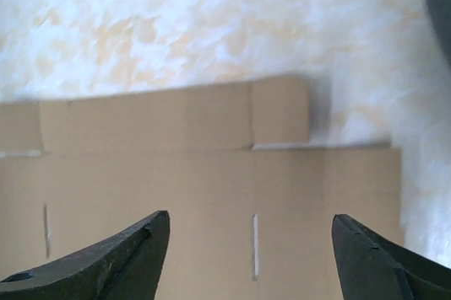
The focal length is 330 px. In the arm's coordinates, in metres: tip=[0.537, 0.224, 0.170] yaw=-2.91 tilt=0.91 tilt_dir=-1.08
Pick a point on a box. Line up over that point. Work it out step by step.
Box: at (204, 190)
Where the gripper would land: (302, 199)
Gap right in the image ≈ -0.093 m
Gap up in the image ≈ 0.006 m
Image right, in the arm's axes = (cos(yaw), sin(yaw)) = (cos(-2.91), sin(-2.91)) = (-0.973, -0.230)
Image up, in the arm's axes = (-sin(yaw), cos(yaw)) = (0.230, -0.973)
Move = gap right * image right + gap up * image up = -0.093 * (-0.973, -0.230) + 0.006 * (0.230, -0.973) = (0.092, 0.016) m
New position = tip + move = (0.537, 0.224) + (0.092, 0.016) = (0.629, 0.240) m
Length of the move = sqrt(0.092^2 + 0.016^2) = 0.093 m
Lined up before moving (within 0.02 m)? 0.093 >= 0.02, so no
